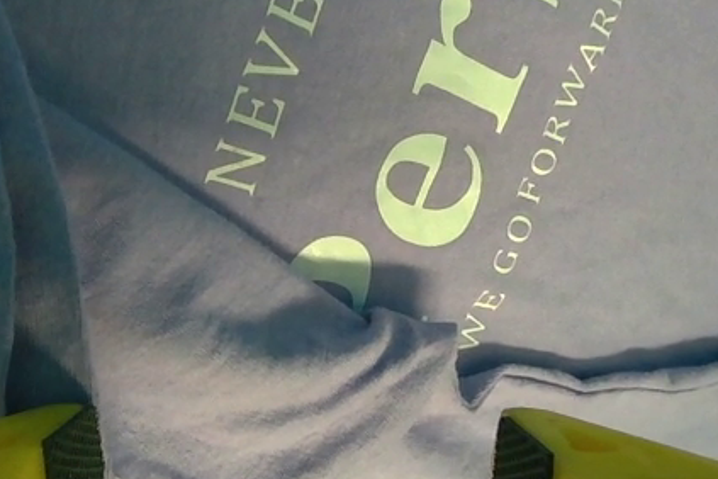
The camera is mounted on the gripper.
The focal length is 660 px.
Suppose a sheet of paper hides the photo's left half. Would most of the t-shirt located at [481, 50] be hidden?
no
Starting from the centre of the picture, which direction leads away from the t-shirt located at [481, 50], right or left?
left
